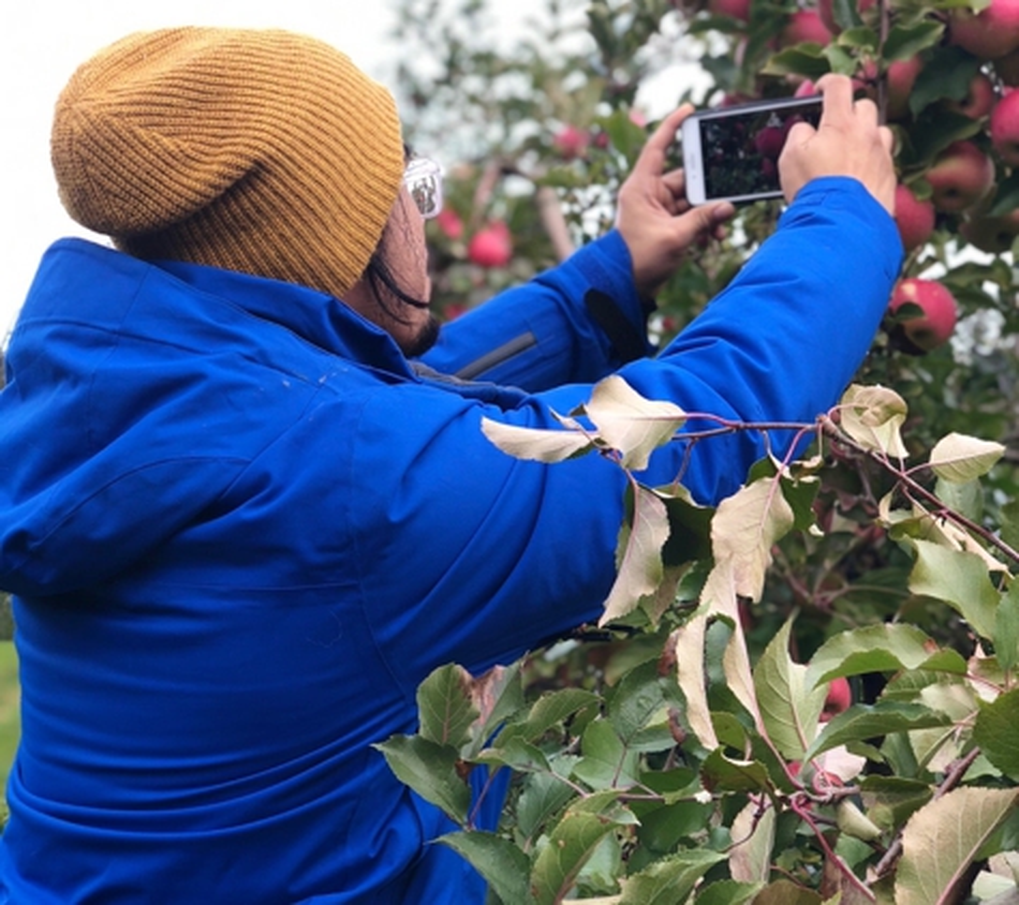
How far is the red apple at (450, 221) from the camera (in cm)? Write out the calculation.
Opposite edges: (441, 211), (460, 238)
Physical span ≈ 8.8 cm
Apparent span = √((460 − 441)² + (238 − 211)²) = 33 px
Focal length ≈ 1410 px
Distance = focal length × physical span ÷ apparent span = 1410 × 8.8 ÷ 33 = 376.0 cm
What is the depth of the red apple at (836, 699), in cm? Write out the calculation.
Opposite edges: (840, 677), (829, 719)
Physical span ≈ 4.9 cm
Apparent span = √((840 − 829)² + (719 − 677)²) = 43 px
Distance = focal length × physical span ÷ apparent span = 1410 × 4.9 ÷ 43 = 160.7 cm
